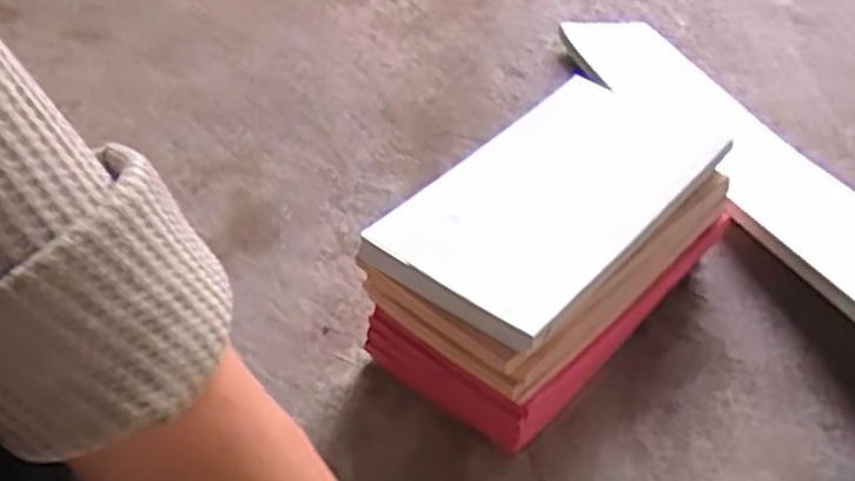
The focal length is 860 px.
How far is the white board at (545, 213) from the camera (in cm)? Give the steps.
Edge pixels: (360, 255), (729, 137)
True span: about 30.0 cm
Span in the image = sqrt((729 - 360)^2 + (255 - 137)^2) = 387 px
Distance from the camera = focal length * true span / span in the image = 860 * 30.0 / 387 = 66.7 cm
